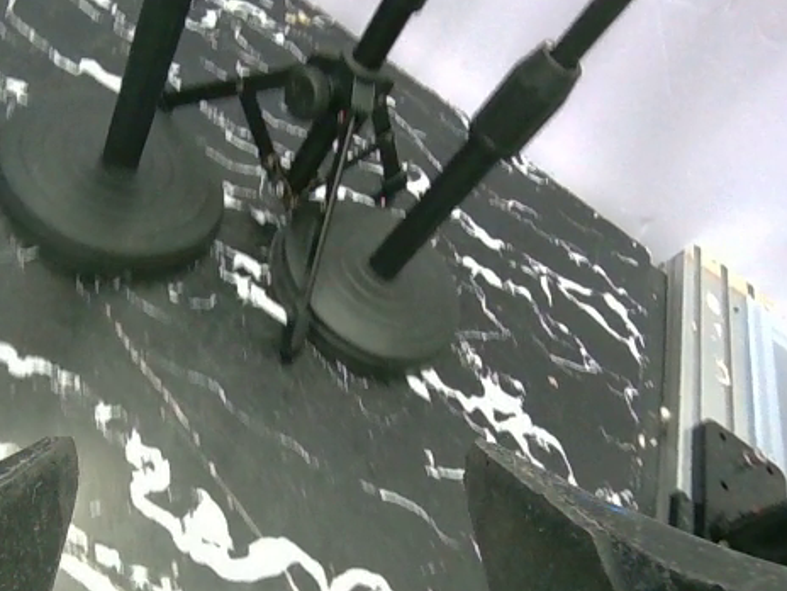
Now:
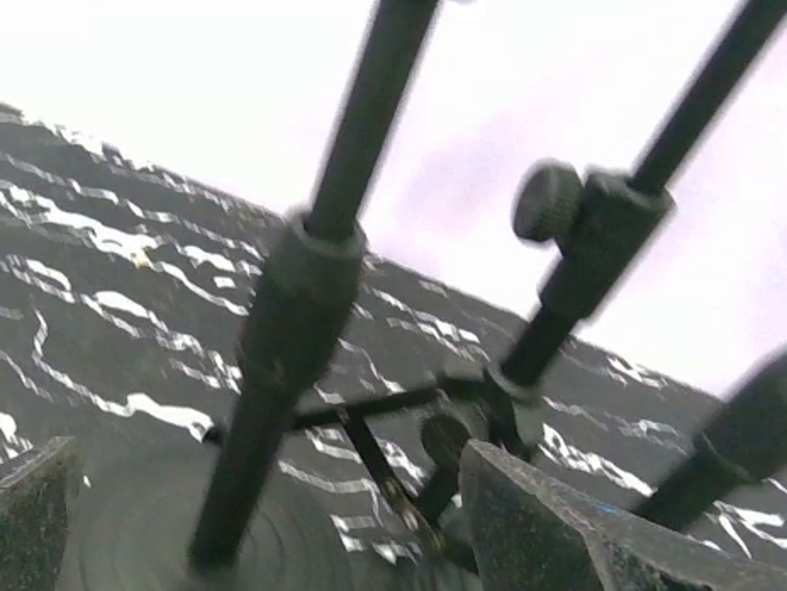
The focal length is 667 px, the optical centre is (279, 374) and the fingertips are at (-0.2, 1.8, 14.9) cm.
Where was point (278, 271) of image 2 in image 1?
out of view
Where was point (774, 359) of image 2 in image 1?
[523, 61]
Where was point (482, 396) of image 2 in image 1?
[335, 71]
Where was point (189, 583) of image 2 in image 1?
[96, 170]
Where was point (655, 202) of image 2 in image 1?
out of view
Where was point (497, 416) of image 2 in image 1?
[341, 86]
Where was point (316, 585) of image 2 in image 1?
[191, 201]
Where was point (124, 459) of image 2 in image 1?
[67, 100]
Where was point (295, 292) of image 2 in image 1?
out of view
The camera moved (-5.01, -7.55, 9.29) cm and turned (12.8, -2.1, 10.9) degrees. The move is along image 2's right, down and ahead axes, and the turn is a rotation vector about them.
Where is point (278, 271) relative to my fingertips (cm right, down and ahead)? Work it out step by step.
Same point in image 1: out of view, so can't triangulate
Depth ~ 14.8 cm
Right of the camera = (x - centre x) * depth / focal length = (278 - 279) * 14.8 / 667 = 0.0 cm
Down from the camera = (y - centre y) * depth / focal length = (271 - 374) * 14.8 / 667 = -2.3 cm
From the fingertips = (right, down, depth) - fingertips = (0.0, -2.3, 14.8) - (-0.2, 1.8, 14.9) = (0.2, -4.1, -0.1) cm
Between the fingers? no
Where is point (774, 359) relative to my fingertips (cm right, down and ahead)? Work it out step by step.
Same point in image 1: (523, 61)
Lens distortion: small
Corrected for the turn = (523, 61) rotated by (-12.8, 2.1, -10.9) degrees = (484, 186)
Parallax in x = 484 - 774 = -290 px
Pixels from centre = 484 - 279 = 205 px
Depth = (focal length * move right - pixels from centre * move ahead) / parallax = (667 * (-5.01) - 205 * 9.29) / (-290) = (-3341.67 - 1904.45) / (-290) = -5246.12 / (-290) = 18.1 cm
Right of the camera ~ 13.6 cm
Down from the camera ~ -0.4 cm
From the fingertips = (right, down, depth) - fingertips = (13.6, -0.4, 18.1) - (-0.2, 1.8, 14.9) = (13.8, -2.2, 3.2) cm
Between the fingers? no
